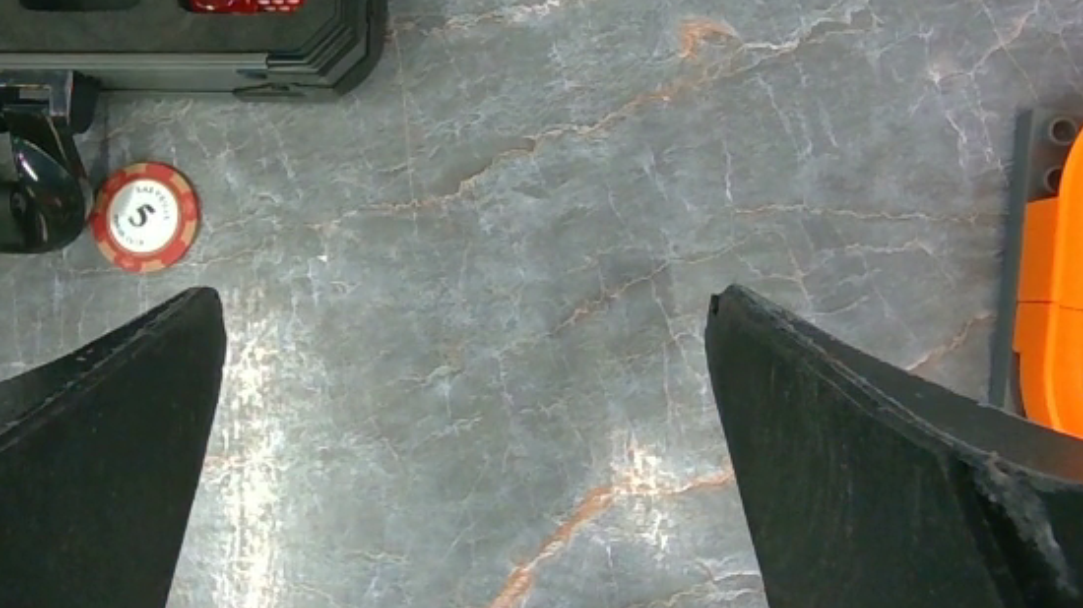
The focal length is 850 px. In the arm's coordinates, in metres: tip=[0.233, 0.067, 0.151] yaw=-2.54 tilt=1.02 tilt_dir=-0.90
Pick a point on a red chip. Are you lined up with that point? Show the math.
Red chip: pixel (148, 213)
Spot straight below the gripper: (512, 311)
Error right in the image ≈ -0.130 m
Error up in the image ≈ 0.035 m
Image right, in the arm's axes = (cos(yaw), sin(yaw)) = (cos(-2.54), sin(-2.54)) = (-0.824, -0.566)
Image up, in the arm's axes = (-sin(yaw), cos(yaw)) = (0.566, -0.824)
Move = error right × image right + error up × image up = -0.130 × (-0.824, -0.566) + 0.035 × (0.566, -0.824) = (0.127, 0.045) m
Target = tip + move = (0.233, 0.067) + (0.127, 0.045) = (0.360, 0.112) m
Distance to move = √(0.127² + 0.045²) = 0.135 m
Lined up (within 0.02 m)? 0.135 ≥ 0.02, so no
